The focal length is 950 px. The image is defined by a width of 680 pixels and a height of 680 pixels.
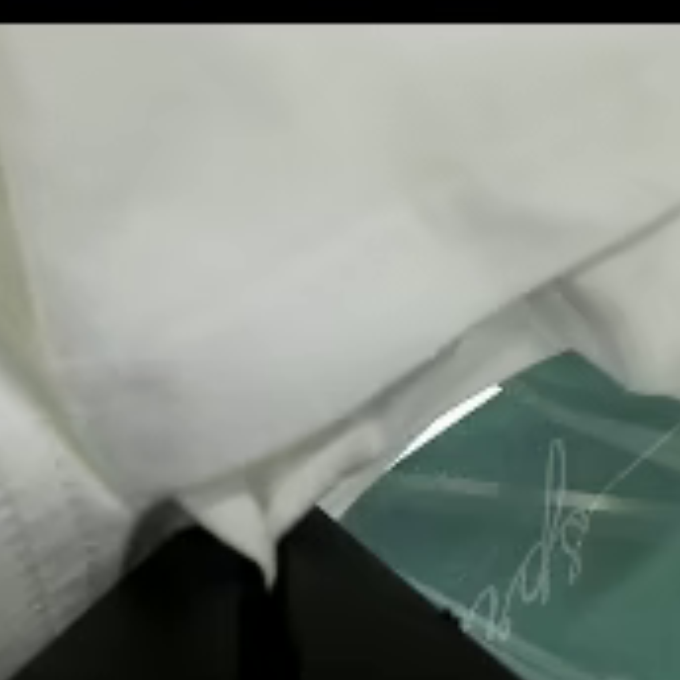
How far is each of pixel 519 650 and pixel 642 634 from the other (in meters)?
0.054

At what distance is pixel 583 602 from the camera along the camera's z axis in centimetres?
27.0

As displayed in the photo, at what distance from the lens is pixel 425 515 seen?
0.227m

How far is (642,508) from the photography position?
28.1 centimetres

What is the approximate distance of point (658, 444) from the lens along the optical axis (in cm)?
28.1

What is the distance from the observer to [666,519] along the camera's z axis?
28.9cm

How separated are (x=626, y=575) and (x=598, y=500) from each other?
1.20 inches

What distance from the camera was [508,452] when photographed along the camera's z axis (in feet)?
0.792

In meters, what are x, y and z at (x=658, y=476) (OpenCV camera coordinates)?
(0.093, 0.040, 0.283)

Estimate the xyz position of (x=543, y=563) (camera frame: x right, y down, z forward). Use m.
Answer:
(0.055, 0.060, 0.257)

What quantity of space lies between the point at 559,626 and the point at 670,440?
0.211 feet

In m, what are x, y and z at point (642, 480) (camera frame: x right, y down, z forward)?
(0.087, 0.041, 0.279)

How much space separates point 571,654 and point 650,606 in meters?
0.036

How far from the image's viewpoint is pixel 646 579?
28.7 cm

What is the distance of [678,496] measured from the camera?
291mm

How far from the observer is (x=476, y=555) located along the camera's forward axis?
0.240 meters
